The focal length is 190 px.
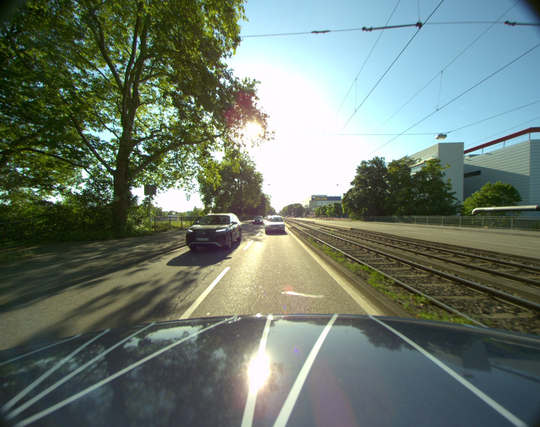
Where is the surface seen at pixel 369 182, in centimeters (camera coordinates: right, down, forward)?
(2429, -745, 4722)

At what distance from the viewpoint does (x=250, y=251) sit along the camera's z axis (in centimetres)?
887

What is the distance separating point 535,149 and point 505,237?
66.8 m

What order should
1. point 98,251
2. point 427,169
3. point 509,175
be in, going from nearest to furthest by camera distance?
point 98,251 < point 427,169 < point 509,175

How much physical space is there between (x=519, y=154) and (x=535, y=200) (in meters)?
13.2

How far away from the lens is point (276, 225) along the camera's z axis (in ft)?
57.9

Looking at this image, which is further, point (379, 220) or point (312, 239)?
point (379, 220)

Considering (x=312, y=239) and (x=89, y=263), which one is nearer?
(x=89, y=263)

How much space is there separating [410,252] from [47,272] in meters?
13.9

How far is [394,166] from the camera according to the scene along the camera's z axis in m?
46.7

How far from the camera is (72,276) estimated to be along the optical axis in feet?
16.9

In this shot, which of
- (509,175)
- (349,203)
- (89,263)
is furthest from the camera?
(509,175)

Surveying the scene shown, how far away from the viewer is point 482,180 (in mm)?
64146

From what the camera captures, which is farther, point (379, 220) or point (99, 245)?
point (379, 220)

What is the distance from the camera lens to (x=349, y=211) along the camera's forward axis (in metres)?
55.1

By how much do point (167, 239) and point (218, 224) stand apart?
388 cm

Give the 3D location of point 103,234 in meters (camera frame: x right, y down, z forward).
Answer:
(-9.39, 1.22, 10.99)

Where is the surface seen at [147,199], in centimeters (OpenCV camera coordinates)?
(-1028, -119, 1644)

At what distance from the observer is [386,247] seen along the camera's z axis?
35.7 feet

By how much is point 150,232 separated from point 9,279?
919 cm

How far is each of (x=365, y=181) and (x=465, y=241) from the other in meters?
36.0

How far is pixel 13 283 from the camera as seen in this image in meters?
4.55

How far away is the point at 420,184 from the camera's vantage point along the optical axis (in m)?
35.2
